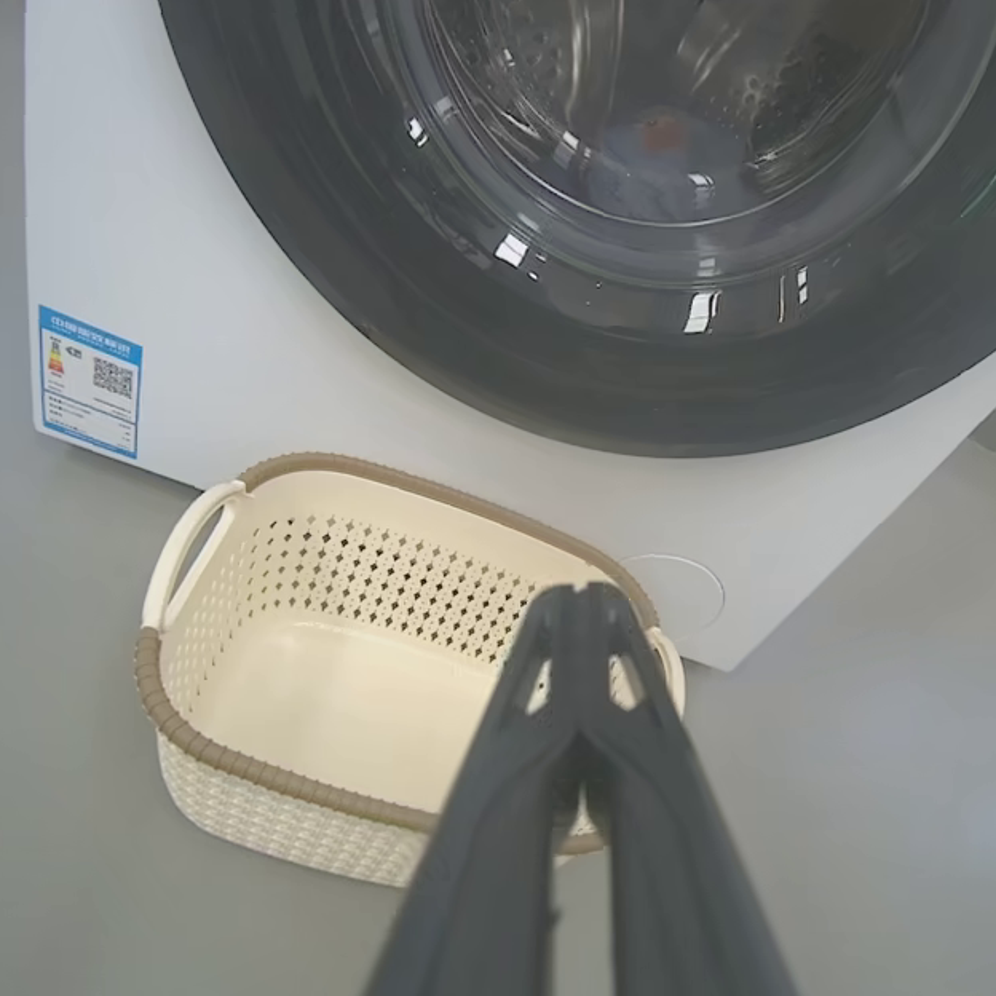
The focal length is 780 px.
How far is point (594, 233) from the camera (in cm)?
44.3
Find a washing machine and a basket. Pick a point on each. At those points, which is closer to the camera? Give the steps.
Washing machine: pixel (599, 211), depth: about 44.5 cm
Basket: pixel (323, 642), depth: about 55.8 cm
Depths: 44.5 < 55.8
Closer: washing machine
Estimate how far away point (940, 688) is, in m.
0.821
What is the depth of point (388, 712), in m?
0.544
